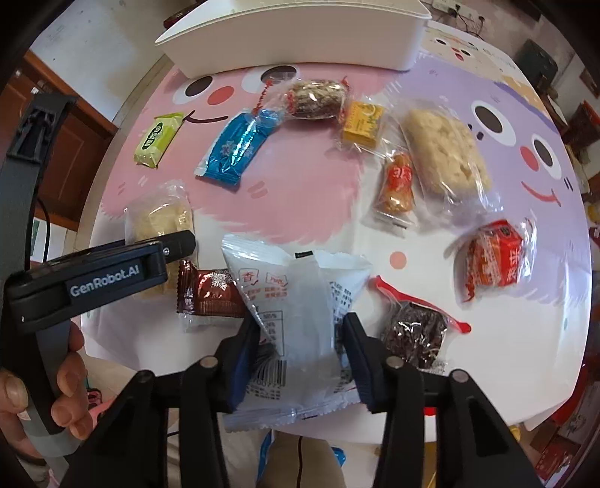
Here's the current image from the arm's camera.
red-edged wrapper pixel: (416, 332)
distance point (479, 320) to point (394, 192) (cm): 11.3
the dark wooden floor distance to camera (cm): not in view
